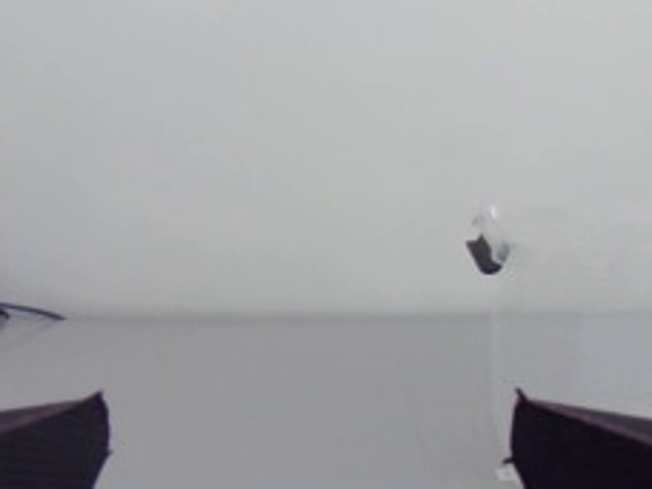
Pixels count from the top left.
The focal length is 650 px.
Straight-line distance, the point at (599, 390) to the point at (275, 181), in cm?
49.2 cm

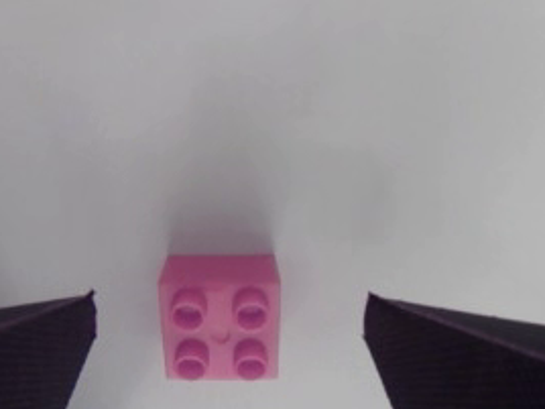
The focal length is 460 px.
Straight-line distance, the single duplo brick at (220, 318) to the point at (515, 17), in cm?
12.5 cm

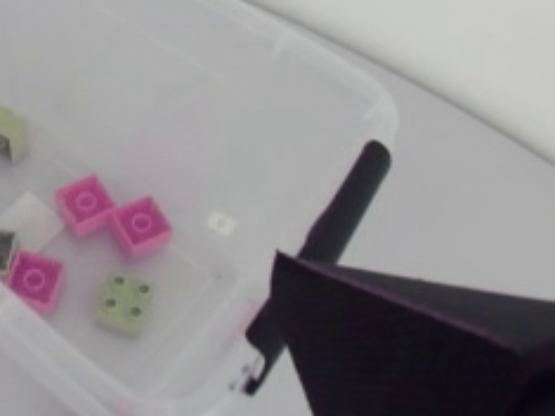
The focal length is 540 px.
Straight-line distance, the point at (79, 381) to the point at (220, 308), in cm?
21.7 cm

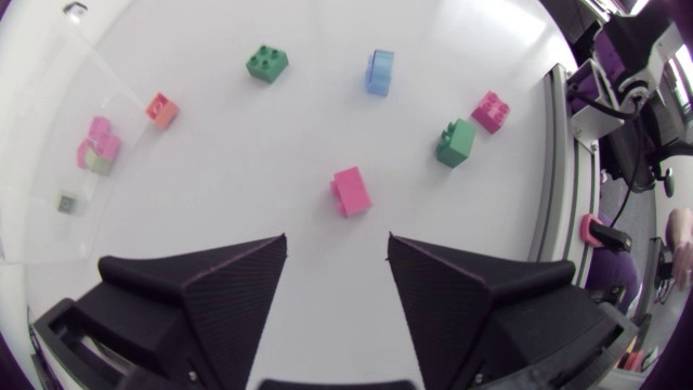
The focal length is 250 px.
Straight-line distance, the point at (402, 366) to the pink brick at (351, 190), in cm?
16.8 cm

